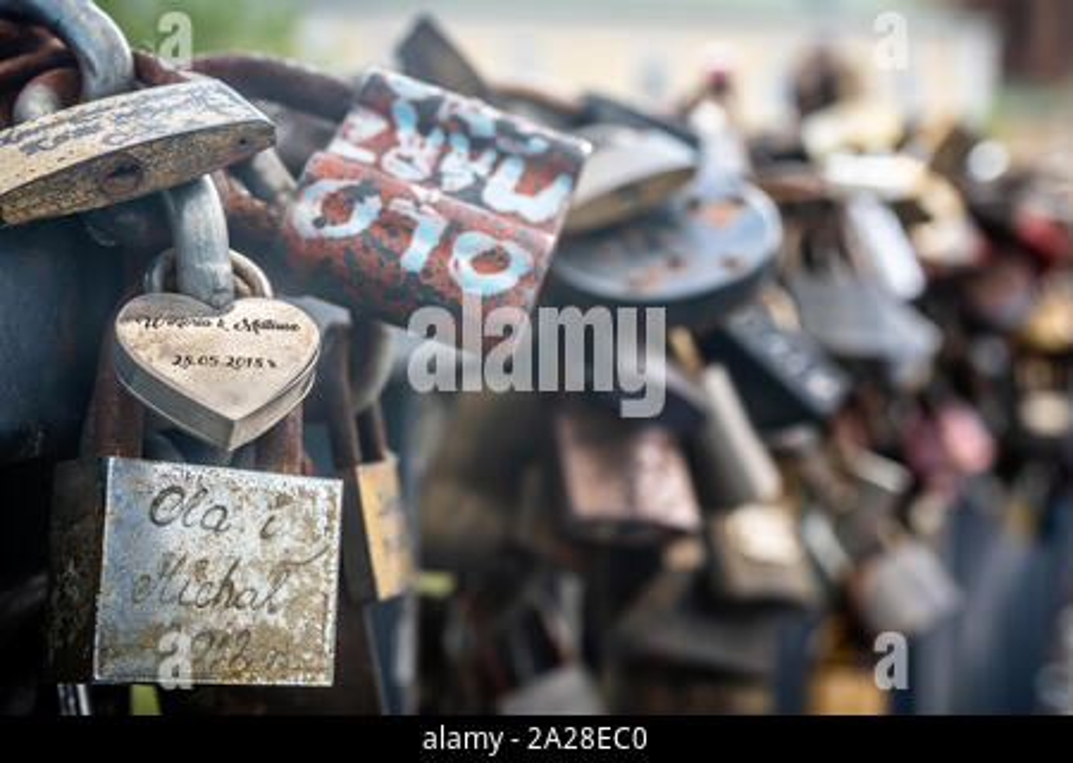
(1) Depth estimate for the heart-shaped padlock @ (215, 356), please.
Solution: 27.9 centimeters.
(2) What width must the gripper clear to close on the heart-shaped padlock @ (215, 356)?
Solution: 3.6 centimeters.
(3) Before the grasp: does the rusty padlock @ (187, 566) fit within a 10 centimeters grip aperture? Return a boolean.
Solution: True
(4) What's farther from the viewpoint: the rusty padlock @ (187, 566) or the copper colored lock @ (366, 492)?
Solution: The copper colored lock.
